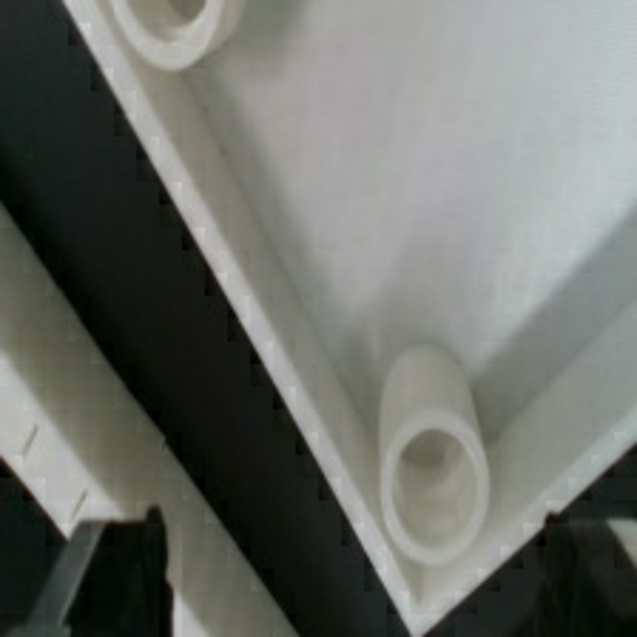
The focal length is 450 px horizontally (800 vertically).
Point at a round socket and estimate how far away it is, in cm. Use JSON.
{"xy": [433, 456], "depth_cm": 16.4}
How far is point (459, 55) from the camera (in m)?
0.13
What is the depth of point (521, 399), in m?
0.16
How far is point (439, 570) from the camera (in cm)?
15.6
